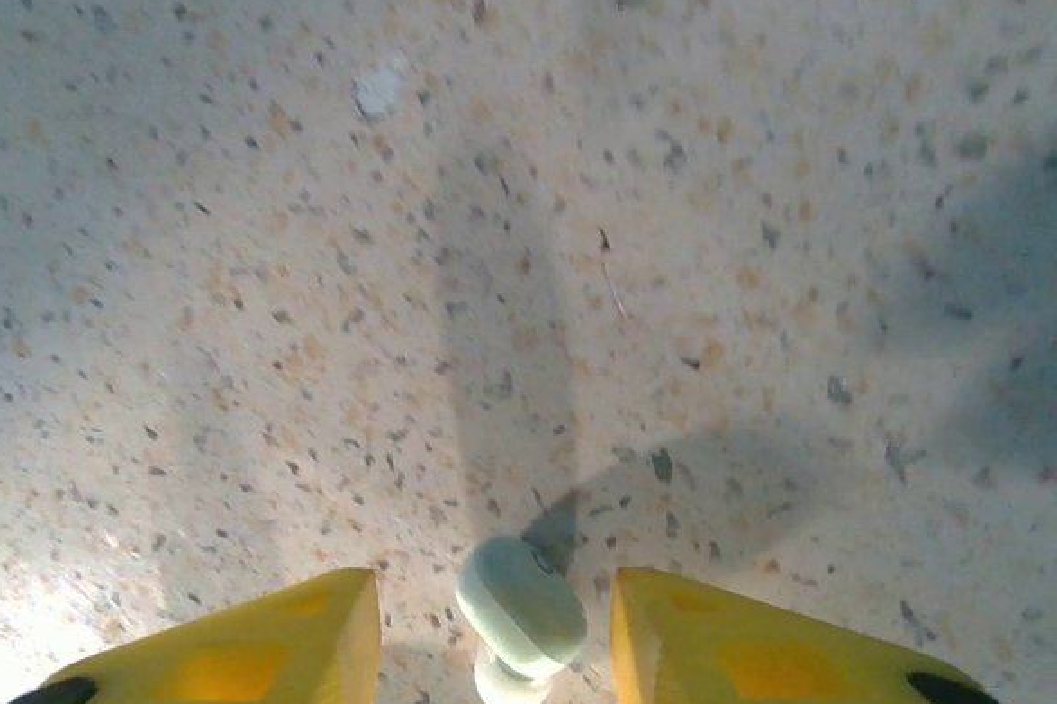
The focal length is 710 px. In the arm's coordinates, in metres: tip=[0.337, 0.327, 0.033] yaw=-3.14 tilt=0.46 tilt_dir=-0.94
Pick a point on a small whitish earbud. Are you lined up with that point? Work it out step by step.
Small whitish earbud: pixel (519, 604)
Spot straight below the gripper: (518, 564)
Error right in the image ≈ 0.000 m
Error up in the image ≈ -0.006 m
Image right, in the arm's axes = (cos(yaw), sin(yaw)) = (cos(-3.14), sin(-3.14)) = (-1.000, -0.002)
Image up, in the arm's axes = (-sin(yaw), cos(yaw)) = (0.002, -1.000)
Move = error right × image right + error up × image up = 0.000 × (-1.000, -0.002) + (-0.006) × (0.002, -1.000) = (0.000, 0.006) m
Target = tip + move = (0.337, 0.327) + (0.000, 0.006) = (0.337, 0.333) m
Length of the move = √(0.000² + 0.006²) = 0.006 m
Lined up (within 0.02 m)? 0.006 < 0.02, so yes
